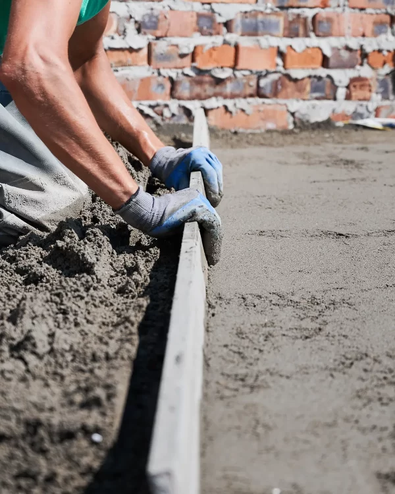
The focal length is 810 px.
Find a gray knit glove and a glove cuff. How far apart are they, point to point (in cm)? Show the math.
Gray knit glove: pixel (174, 216), depth ≈ 142.5 cm
Glove cuff: pixel (139, 211), depth ≈ 141.3 cm
Offset across the image ≈ 6.1 cm
Depth offset = 142.5 − 141.3 = 1.2 cm
Total distance = √(offset across the image² + depth offset²) = √(6.1² + 1.2²) = 6.2 cm
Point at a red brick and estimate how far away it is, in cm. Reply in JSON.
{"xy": [214, 87], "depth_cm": 238.2}
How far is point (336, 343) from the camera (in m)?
1.275
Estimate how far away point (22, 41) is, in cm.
130.7
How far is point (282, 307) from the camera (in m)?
1.362
